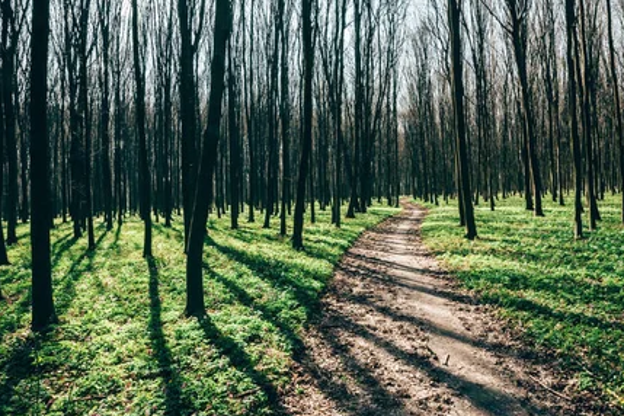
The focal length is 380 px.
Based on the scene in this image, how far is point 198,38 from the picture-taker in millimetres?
14606

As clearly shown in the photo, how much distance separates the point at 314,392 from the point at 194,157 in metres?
10.8

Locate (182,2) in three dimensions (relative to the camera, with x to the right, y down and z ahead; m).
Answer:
(-4.06, -6.53, 11.99)

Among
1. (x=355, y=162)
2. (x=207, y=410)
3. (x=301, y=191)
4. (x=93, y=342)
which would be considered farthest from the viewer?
(x=355, y=162)

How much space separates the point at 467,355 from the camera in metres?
5.21

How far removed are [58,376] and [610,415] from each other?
21.7ft

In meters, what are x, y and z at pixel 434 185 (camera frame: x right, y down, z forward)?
(13.08, -2.44, 39.05)

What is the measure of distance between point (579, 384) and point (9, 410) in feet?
21.3

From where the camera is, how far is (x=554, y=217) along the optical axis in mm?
16883

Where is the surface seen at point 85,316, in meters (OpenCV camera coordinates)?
(-4.35, 2.08, 7.65)

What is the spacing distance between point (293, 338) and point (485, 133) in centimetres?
2462

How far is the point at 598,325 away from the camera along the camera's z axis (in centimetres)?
522

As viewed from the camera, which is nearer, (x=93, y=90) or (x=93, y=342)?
(x=93, y=342)

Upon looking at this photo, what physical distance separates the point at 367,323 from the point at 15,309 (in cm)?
709

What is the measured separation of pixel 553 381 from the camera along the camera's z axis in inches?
170

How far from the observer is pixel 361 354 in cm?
565

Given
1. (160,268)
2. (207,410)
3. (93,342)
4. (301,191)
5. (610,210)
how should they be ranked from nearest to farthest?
(207,410)
(93,342)
(160,268)
(301,191)
(610,210)

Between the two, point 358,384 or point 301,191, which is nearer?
point 358,384

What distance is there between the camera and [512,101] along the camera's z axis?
3635cm

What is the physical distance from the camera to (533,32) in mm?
26341

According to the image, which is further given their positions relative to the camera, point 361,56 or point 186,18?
point 361,56

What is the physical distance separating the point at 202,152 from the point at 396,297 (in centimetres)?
495

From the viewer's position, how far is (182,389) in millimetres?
4798
